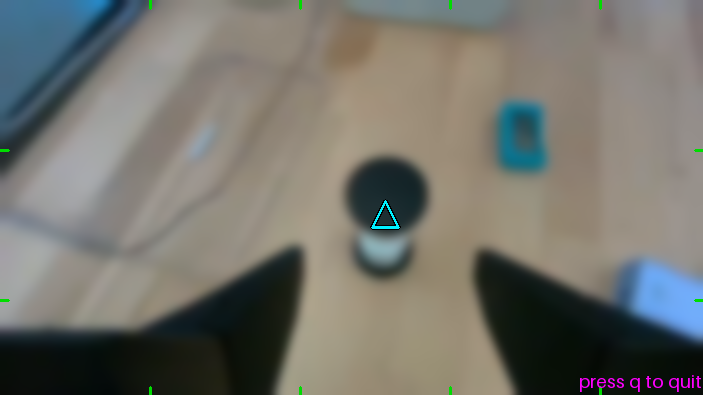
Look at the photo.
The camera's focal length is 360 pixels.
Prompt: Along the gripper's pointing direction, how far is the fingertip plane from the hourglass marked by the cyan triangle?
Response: 8.3 cm

